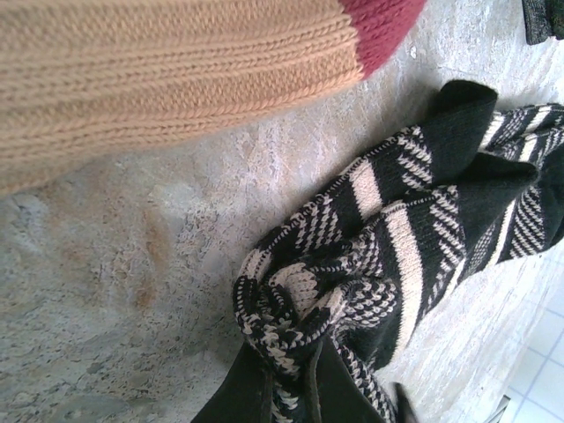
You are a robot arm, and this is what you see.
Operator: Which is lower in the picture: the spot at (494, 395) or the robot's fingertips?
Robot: The spot at (494, 395).
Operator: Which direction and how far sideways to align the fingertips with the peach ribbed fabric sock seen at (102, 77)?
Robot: 1.0 inches to the left.
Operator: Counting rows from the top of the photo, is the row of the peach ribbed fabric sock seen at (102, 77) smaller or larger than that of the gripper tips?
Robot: Smaller.
